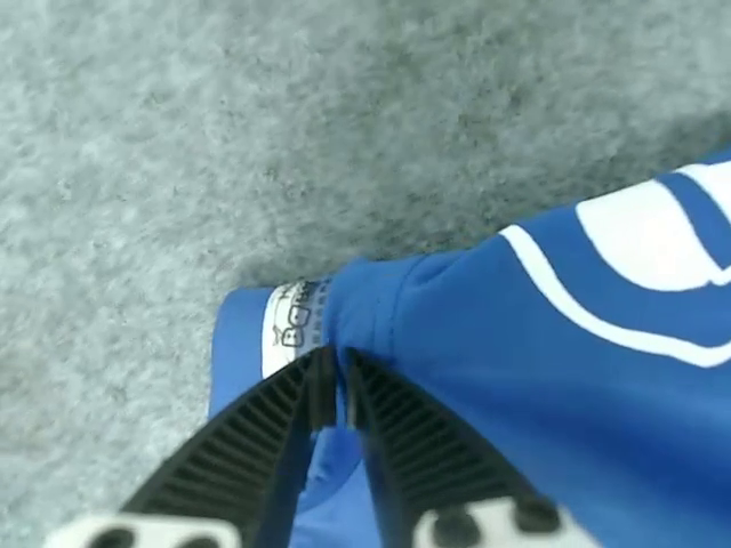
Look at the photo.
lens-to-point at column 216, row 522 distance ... 7.7 centimeters
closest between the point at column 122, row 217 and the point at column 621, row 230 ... The point at column 621, row 230
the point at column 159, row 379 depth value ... 16.4 centimeters
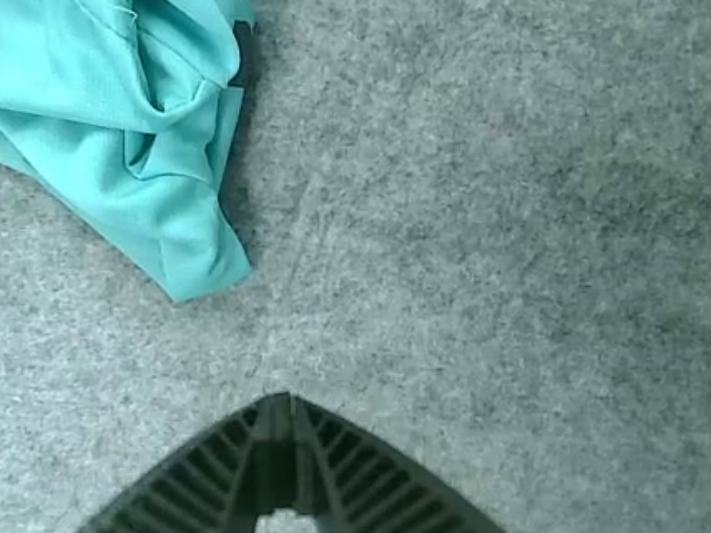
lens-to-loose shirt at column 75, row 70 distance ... 21.8 centimeters
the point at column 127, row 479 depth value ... 26.2 centimeters
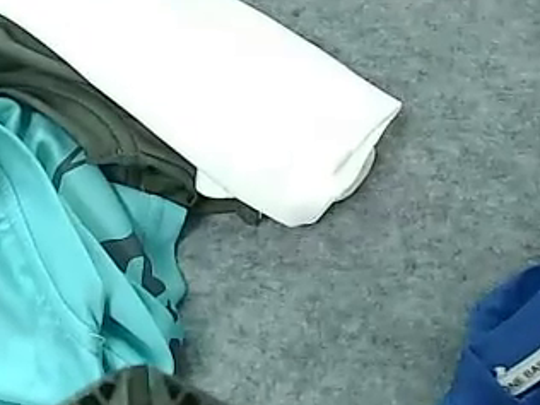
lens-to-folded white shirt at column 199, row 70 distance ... 33.8 centimeters
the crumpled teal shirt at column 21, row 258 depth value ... 31.5 centimeters
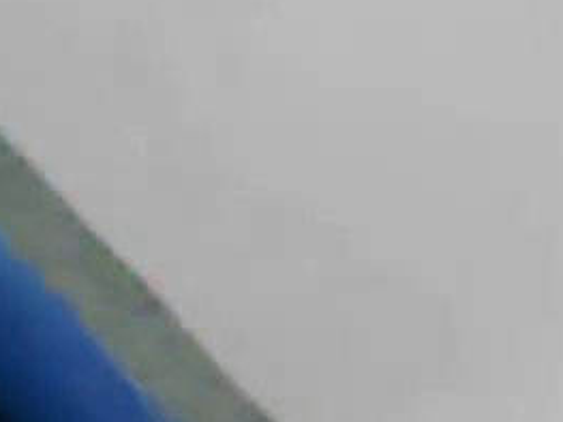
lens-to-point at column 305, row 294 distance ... 65.1 centimeters
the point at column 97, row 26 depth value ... 53.8 centimeters
